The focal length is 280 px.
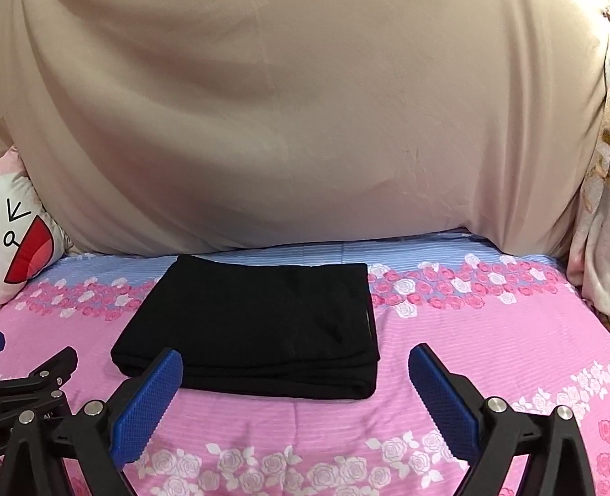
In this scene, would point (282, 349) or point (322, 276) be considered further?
point (322, 276)

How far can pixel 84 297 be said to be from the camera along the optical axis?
1.384ft

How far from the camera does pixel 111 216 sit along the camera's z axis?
47.9 centimetres

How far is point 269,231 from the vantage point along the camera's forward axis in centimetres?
47.5

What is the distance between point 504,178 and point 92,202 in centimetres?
77.7

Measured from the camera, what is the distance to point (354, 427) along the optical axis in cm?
22.1

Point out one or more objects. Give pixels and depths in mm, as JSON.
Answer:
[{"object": "floral bedsheet", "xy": [501, 380], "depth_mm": 243}, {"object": "pants", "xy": [259, 325], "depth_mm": 293}, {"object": "beige drape", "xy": [296, 105], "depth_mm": 336}]

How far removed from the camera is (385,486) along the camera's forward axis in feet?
0.535

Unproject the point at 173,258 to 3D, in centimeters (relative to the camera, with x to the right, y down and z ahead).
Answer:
(-26.9, 1.9, 53.6)

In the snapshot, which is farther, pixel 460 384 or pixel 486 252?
pixel 486 252

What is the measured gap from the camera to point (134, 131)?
0.347 metres

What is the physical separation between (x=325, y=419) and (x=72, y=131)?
0.620m

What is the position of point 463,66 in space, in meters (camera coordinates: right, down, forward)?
(0.228, -0.263, 0.297)

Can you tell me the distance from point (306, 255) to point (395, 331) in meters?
0.226

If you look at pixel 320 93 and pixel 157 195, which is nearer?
pixel 320 93

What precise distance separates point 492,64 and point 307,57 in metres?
0.277

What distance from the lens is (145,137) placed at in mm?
353

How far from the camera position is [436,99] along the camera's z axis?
0.327m
